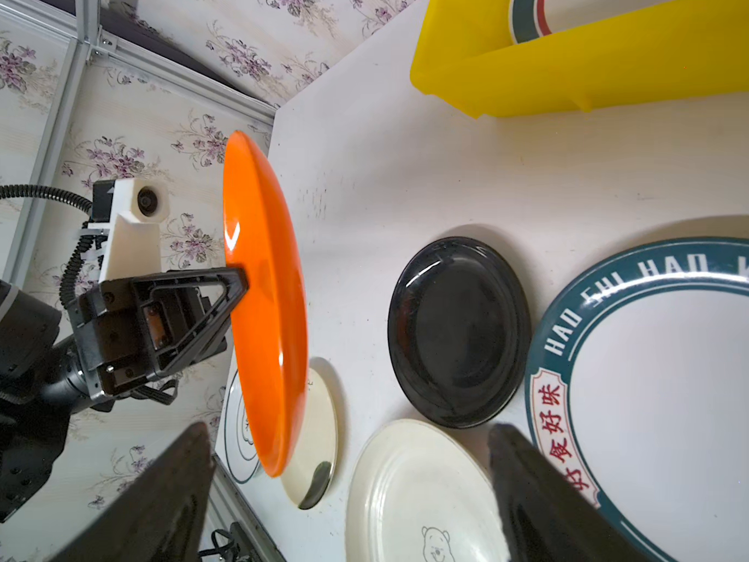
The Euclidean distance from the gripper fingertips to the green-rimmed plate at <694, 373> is 8.5 in.
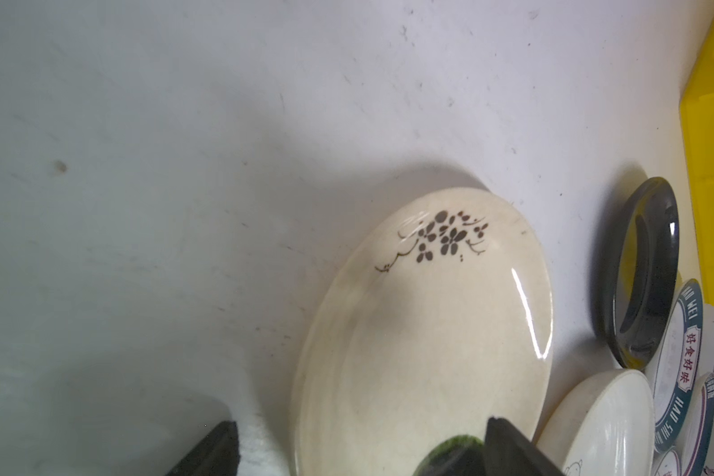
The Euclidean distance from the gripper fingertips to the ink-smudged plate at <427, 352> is 2.1 in.
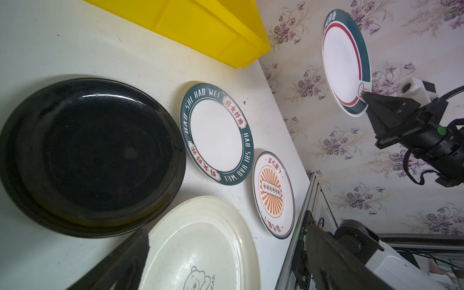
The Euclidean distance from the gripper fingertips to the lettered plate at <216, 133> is 8.7 in.
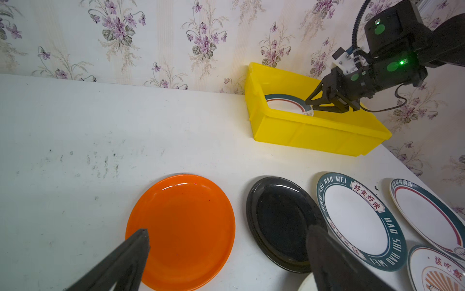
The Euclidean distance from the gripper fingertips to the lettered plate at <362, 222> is 14.7 in.
